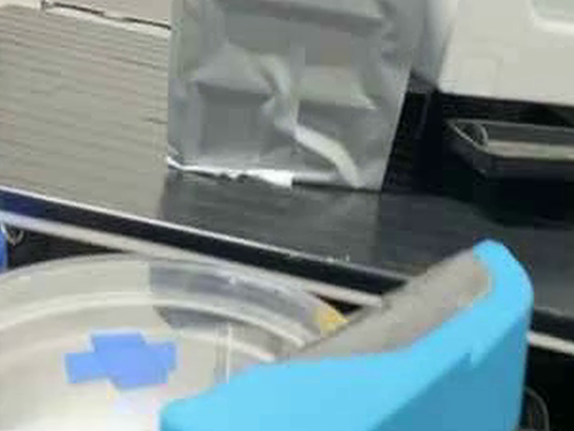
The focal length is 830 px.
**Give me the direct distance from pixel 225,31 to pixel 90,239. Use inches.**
About 3.5 in, straight-line.

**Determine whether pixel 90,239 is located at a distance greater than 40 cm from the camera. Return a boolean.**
False

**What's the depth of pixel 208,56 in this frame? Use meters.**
Approximately 0.316 m.

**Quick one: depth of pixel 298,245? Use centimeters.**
Depth: 28.6 cm.

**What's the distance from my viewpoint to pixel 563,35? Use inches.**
About 13.3 in.

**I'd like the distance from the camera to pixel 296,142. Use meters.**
The depth is 0.330 m.

